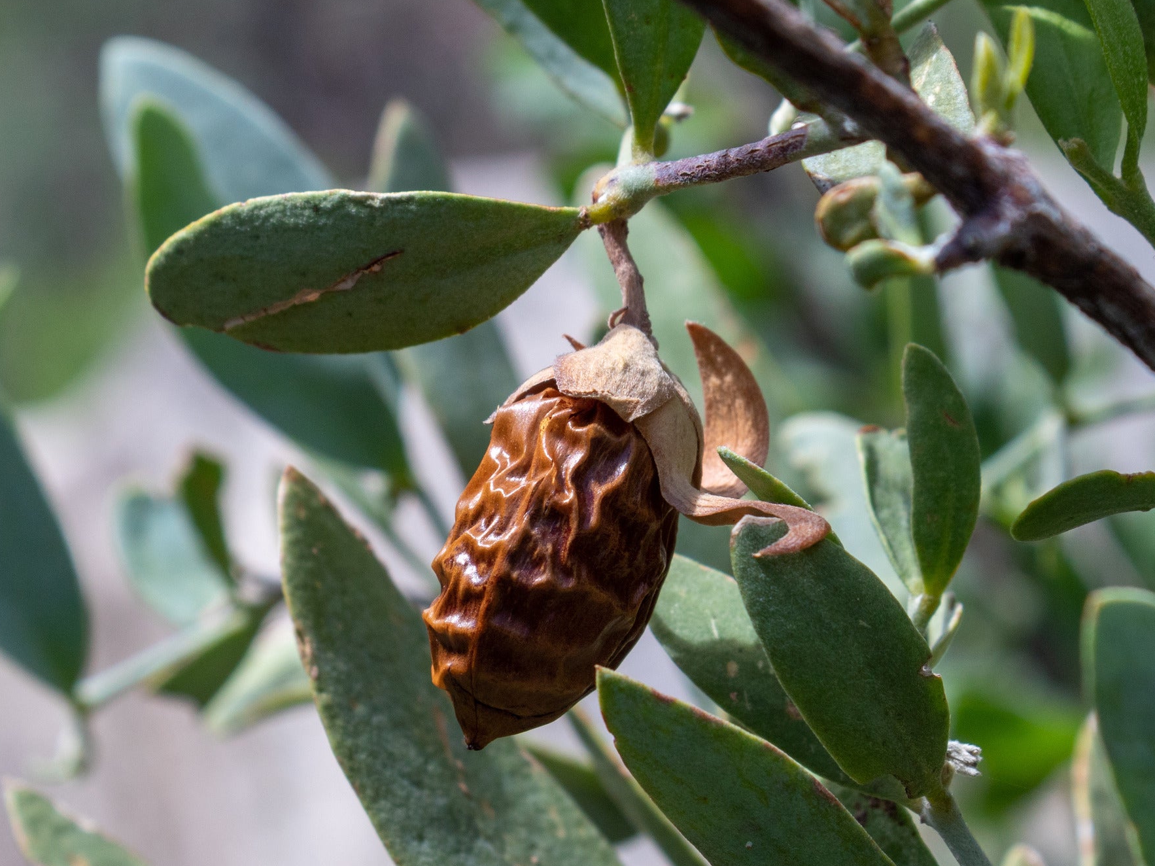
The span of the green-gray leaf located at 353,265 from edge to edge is 0.3 in.
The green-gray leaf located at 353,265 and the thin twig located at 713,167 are 0.7 in apart.
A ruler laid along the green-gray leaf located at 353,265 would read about 0.8 in.
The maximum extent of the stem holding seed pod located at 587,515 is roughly 0.9 in.
